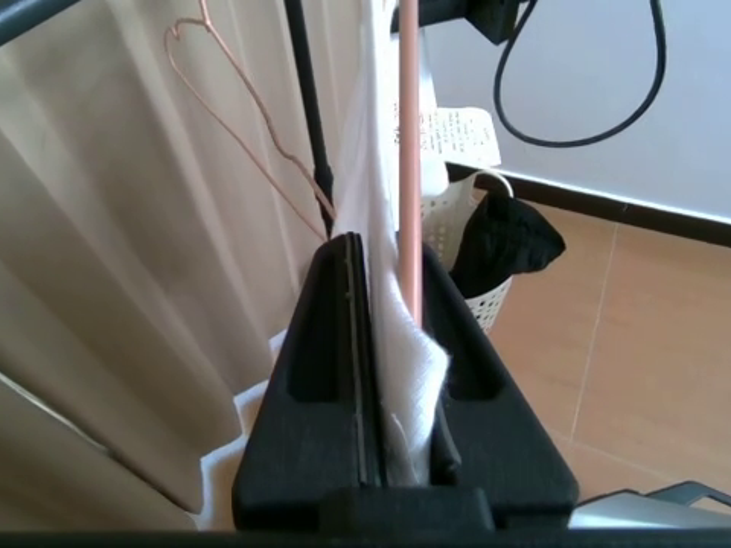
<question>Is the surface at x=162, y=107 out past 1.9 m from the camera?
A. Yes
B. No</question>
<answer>B</answer>
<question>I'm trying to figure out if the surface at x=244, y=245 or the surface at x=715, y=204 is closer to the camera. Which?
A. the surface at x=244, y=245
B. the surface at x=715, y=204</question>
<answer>A</answer>
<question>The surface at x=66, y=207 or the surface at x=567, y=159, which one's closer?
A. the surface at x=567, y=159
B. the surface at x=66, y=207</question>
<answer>B</answer>
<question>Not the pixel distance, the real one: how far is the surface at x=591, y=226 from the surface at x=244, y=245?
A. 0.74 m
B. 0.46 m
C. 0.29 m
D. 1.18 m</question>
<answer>D</answer>
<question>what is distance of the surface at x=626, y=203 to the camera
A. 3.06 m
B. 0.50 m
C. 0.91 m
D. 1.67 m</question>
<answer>D</answer>
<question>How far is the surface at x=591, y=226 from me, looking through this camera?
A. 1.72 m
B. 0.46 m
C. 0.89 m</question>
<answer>A</answer>
